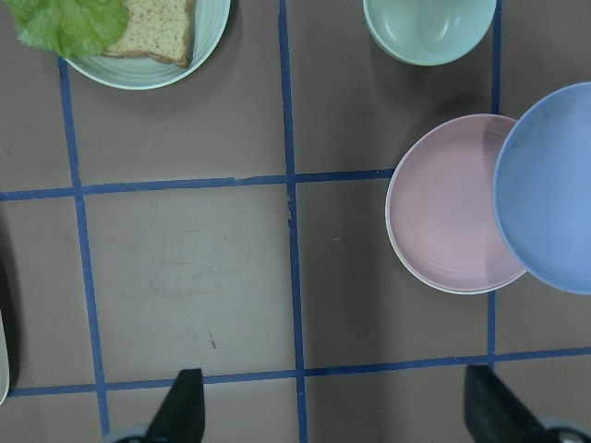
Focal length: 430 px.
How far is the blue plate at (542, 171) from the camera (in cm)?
41.8
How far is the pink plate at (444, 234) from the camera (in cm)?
49.5
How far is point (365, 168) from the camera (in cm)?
50.2
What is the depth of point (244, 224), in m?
0.503
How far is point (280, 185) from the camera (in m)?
0.500
